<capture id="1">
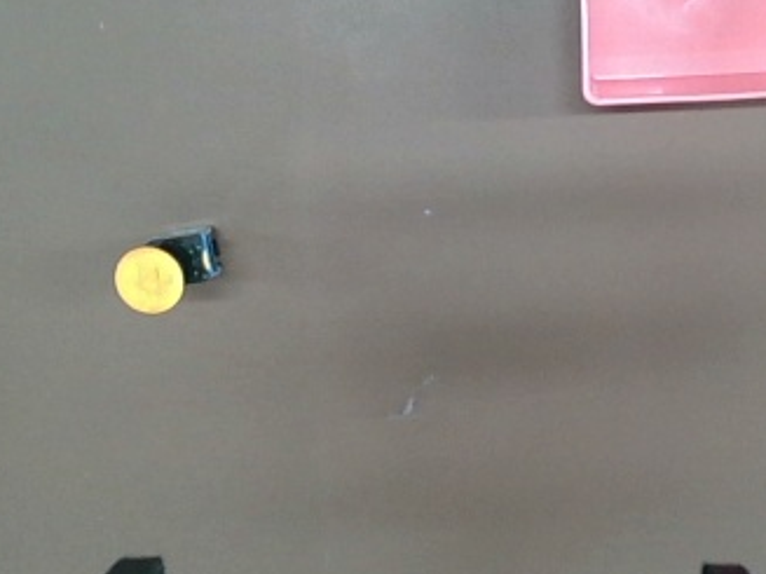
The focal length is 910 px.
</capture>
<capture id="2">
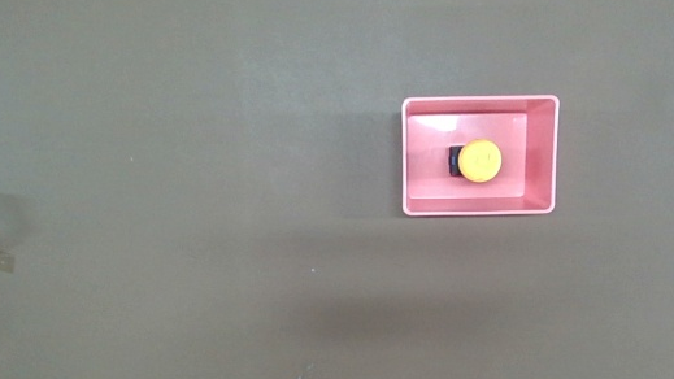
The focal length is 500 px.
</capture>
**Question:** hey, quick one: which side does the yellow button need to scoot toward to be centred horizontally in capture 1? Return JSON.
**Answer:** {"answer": "right"}

